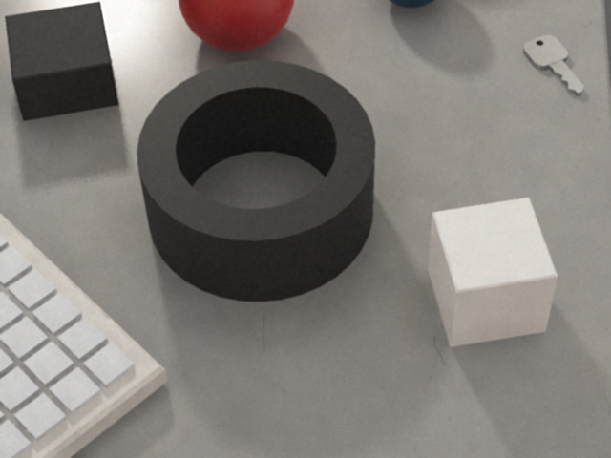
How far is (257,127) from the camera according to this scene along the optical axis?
2.271 ft

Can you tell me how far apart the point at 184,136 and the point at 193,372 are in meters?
0.116

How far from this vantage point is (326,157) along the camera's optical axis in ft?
2.233

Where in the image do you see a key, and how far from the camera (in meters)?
[552, 60], 0.737 meters

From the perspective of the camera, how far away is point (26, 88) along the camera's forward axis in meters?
0.704

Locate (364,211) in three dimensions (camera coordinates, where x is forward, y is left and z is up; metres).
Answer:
(0.646, -0.028, 0.008)

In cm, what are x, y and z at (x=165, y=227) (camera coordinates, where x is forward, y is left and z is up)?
(63.4, 6.5, 0.1)

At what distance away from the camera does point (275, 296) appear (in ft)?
2.123

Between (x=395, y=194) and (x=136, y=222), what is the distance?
0.130 metres

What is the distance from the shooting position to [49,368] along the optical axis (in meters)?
0.609

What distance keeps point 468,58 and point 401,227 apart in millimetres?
122

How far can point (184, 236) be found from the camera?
2.053ft

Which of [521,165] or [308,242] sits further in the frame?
[521,165]

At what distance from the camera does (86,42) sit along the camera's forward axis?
712 mm

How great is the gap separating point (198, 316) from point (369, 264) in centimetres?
8.7

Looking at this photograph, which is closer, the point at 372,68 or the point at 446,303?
the point at 446,303

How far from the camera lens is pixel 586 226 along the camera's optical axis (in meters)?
0.673

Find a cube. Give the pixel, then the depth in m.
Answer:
(491, 272), 0.602 m

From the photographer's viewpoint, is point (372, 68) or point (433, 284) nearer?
point (433, 284)
